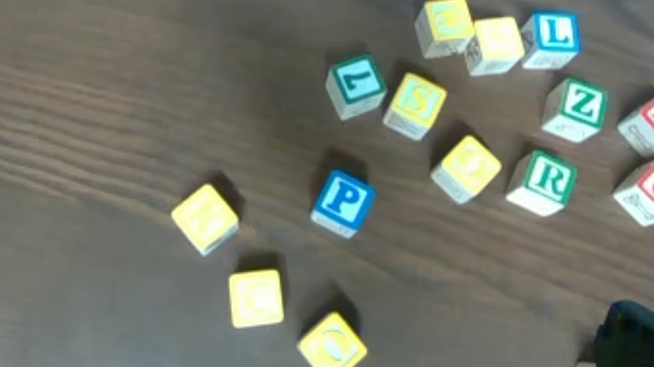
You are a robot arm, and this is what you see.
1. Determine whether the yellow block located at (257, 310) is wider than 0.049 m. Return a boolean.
false
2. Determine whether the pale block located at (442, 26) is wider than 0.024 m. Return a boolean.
true
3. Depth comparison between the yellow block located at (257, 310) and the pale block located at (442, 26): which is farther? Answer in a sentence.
My answer is the pale block.
